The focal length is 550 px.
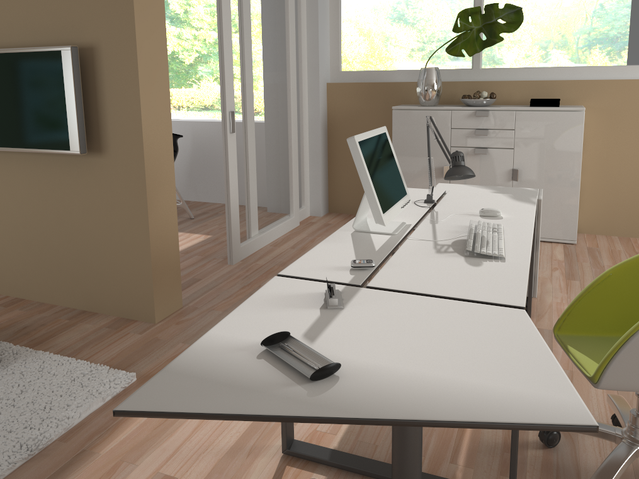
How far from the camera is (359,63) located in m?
5.21

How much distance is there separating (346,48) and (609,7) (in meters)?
2.28

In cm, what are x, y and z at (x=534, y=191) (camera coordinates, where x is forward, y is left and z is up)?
(326, -127, 29)

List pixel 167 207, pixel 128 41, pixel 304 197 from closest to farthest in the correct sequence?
pixel 128 41, pixel 167 207, pixel 304 197

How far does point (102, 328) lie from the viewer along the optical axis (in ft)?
10.4

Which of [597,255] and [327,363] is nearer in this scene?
[327,363]

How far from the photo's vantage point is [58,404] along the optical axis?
241cm

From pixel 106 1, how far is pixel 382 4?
2.95 meters

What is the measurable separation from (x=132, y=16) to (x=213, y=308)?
1.72 meters

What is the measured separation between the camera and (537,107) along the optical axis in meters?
4.29

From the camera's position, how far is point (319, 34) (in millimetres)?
4995

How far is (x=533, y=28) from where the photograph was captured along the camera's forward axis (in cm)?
456

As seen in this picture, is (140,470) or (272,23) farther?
(272,23)

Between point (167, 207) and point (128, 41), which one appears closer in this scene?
point (128, 41)

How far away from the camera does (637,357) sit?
5.51 ft

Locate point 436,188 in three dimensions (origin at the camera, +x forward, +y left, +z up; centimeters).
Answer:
(338, -72, 31)

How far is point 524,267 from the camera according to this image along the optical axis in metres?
1.95

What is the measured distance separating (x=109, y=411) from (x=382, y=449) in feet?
3.71

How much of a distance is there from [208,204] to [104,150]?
120 inches

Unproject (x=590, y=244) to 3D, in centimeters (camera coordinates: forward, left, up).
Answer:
(449, -217, -4)

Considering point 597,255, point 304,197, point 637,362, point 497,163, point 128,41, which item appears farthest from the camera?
point 304,197

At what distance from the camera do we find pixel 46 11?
293cm

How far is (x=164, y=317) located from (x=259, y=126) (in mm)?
1742
